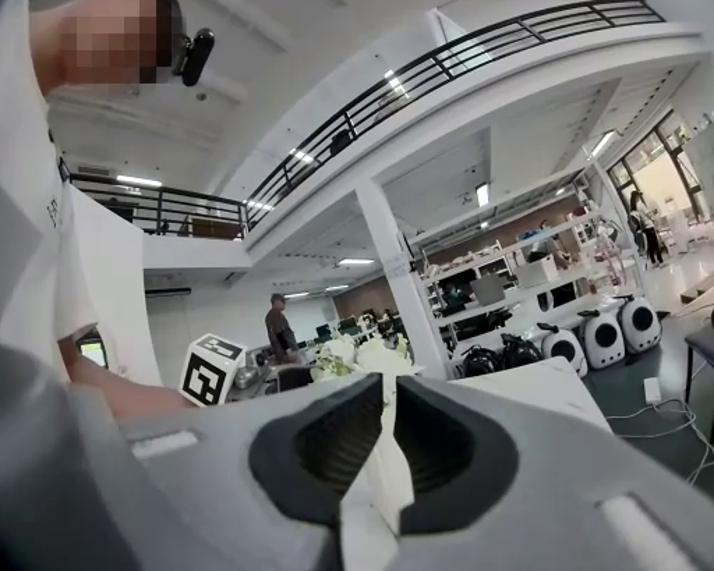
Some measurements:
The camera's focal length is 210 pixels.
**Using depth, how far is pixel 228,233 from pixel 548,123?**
5.34 m

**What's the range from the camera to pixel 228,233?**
3.49 m

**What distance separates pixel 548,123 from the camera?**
1.68 m

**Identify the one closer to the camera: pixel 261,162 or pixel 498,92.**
pixel 498,92

